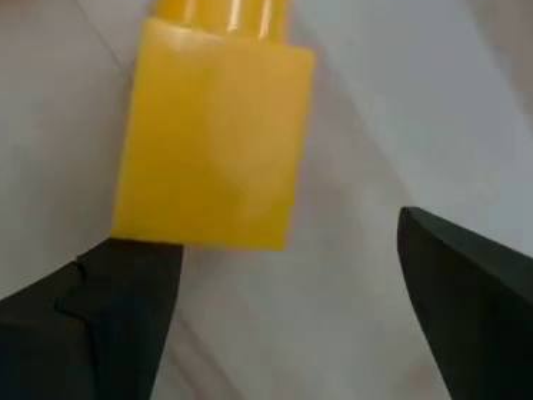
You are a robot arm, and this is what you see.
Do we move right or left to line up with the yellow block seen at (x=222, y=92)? left
